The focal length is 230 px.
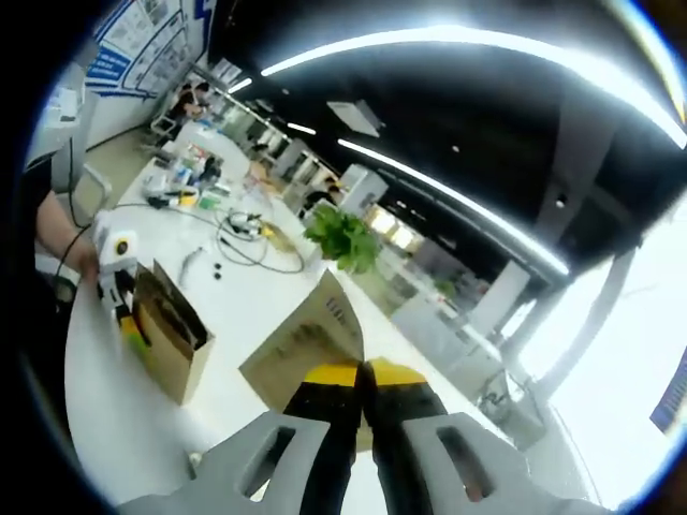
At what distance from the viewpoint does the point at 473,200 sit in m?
3.846

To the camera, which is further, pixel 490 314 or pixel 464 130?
pixel 490 314

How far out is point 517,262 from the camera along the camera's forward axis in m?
4.808

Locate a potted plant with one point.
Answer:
(341, 236)

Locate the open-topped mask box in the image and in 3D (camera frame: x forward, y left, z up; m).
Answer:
(172, 327), at (0.161, 0.189, -0.070)

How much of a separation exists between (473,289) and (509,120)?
4306 millimetres

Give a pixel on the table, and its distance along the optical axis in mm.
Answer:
(247,311), 491 mm

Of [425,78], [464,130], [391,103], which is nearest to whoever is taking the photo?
[425,78]

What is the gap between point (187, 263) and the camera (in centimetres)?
43.1

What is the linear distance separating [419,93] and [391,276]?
9.783ft

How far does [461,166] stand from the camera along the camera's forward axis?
3215 mm

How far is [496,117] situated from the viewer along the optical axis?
1756 mm

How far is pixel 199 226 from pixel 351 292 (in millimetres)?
780

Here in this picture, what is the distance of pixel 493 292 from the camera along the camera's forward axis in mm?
4949

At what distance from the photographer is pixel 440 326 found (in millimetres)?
1108

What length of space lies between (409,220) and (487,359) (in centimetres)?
402.0

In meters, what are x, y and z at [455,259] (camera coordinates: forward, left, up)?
(5.326, -2.355, -0.026)

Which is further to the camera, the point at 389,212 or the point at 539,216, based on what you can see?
the point at 389,212

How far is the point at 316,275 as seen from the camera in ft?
3.317

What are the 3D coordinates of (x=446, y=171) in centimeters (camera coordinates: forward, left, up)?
(369.4, -153.4, 156.8)
